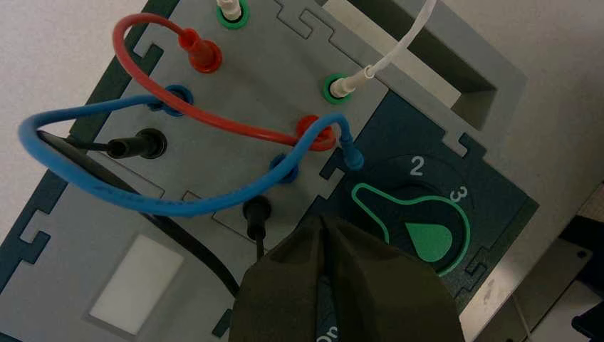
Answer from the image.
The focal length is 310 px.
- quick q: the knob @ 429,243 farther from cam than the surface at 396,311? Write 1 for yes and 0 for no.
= 1
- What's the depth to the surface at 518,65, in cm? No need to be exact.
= 24
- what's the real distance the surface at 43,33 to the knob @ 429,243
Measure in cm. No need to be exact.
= 26
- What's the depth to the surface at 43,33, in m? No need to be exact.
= 0.20
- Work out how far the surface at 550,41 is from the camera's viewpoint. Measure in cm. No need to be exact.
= 24
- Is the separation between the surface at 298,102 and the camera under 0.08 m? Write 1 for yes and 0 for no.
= 0
